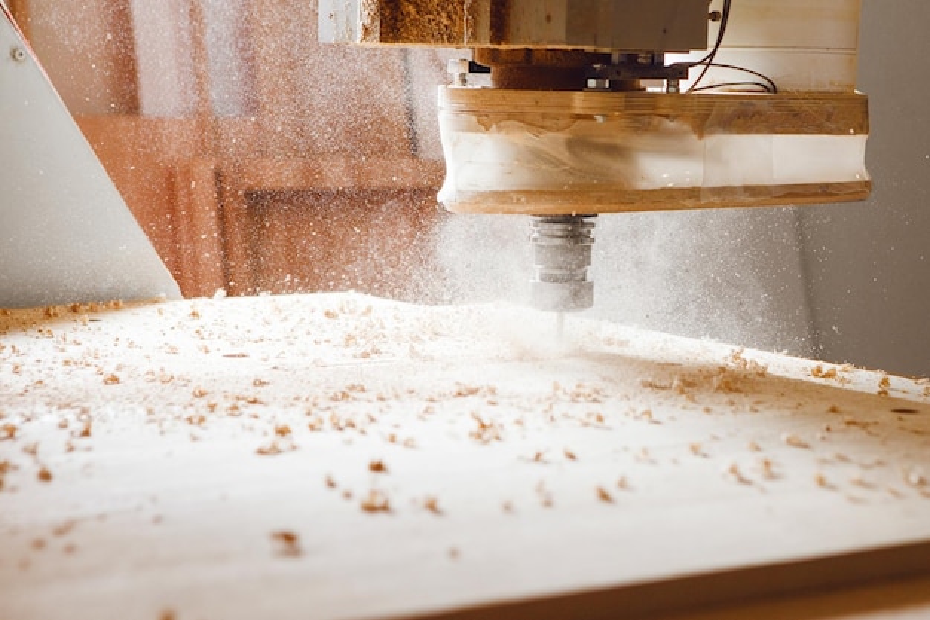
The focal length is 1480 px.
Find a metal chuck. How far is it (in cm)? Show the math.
Location: (562, 262)
Endpoints: (562, 216), (562, 311)
Apparent size = 311 − 216 = 95 px
Physical size ≈ 7.3 cm
Depth = focal length × physical size ÷ apparent size = 1480 × 7.3 ÷ 95 = 113.7 cm
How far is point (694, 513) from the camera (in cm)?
82.3
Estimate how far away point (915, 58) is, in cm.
134.0
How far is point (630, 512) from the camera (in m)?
0.823
